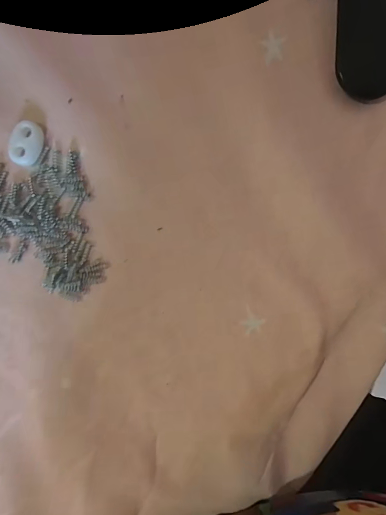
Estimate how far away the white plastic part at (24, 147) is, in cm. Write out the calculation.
Opposite edges: (26, 120), (26, 167)
True span: about 2.4 cm
Apparent span = 167 - 120 = 47 px
Focal length: about 310 px
Depth = focal length * true span / apparent span = 310 * 2.4 / 47 = 15.8 cm
